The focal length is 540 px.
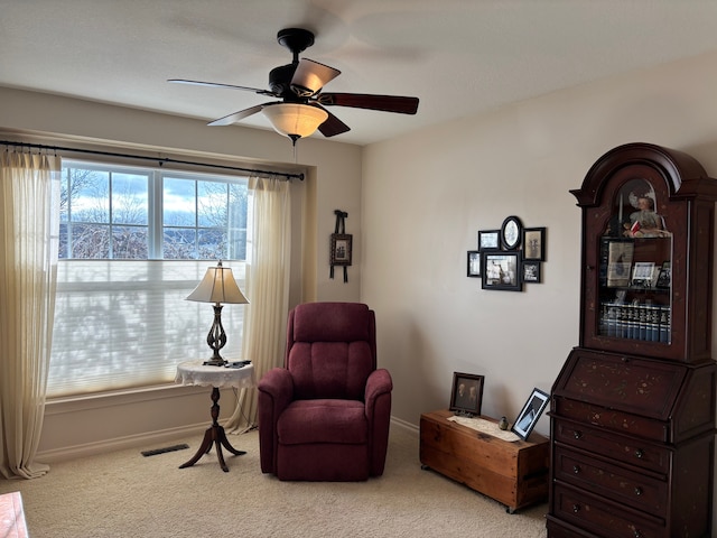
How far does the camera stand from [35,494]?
333 centimetres

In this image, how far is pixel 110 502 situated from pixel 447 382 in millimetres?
2464

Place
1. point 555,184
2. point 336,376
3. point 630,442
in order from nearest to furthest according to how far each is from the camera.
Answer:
point 630,442, point 555,184, point 336,376

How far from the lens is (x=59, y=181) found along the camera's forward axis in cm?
380

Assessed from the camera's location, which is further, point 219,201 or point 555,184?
point 219,201

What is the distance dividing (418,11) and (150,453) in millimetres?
3498

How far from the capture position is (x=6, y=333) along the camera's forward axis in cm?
359

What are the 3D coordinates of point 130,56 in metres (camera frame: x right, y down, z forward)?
(-1.22, -1.14, 2.88)

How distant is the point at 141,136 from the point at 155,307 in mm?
1327

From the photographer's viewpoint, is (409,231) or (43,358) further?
(409,231)

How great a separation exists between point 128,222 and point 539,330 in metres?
3.14

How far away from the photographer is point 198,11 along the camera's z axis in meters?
2.33

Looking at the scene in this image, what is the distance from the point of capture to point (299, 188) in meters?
4.99

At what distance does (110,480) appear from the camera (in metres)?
3.54

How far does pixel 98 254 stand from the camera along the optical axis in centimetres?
407

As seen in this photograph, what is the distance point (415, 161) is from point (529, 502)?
2687mm

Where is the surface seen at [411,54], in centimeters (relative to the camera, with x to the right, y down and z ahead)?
(28, -112, 280)

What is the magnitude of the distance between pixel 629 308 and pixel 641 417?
56 centimetres

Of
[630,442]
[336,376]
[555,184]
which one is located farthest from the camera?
[336,376]

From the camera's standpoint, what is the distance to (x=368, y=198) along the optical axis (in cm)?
505

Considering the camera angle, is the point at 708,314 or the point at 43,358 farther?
the point at 43,358

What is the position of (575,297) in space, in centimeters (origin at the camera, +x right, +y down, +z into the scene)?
(133, 18, 330)

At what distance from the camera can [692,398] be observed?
99.3 inches
